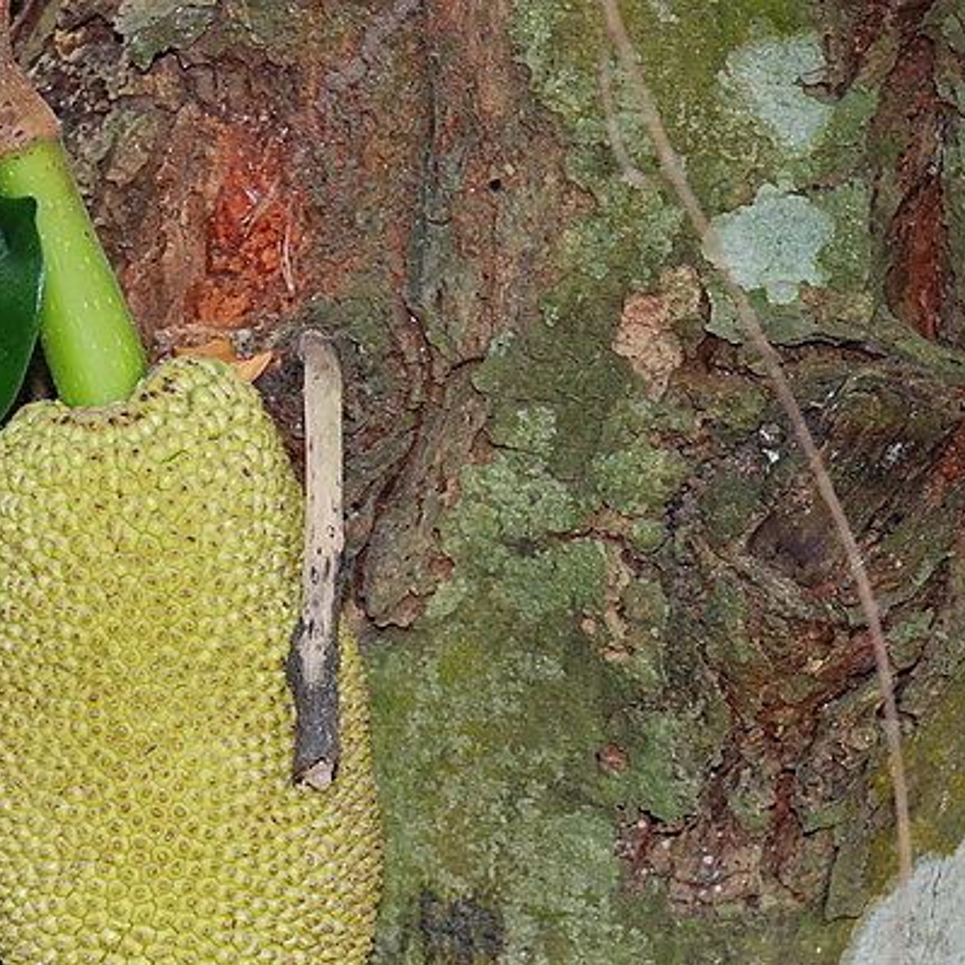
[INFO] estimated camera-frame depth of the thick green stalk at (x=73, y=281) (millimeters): 1222
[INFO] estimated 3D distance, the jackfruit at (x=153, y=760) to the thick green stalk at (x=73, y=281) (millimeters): 210
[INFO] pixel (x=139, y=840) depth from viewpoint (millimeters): 1174
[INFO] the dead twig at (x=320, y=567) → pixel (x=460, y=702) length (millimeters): 135
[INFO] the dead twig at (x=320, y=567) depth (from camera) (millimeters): 1195
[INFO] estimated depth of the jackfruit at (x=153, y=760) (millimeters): 1175
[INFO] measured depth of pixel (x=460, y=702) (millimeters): 1294
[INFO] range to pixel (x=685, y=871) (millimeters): 1288
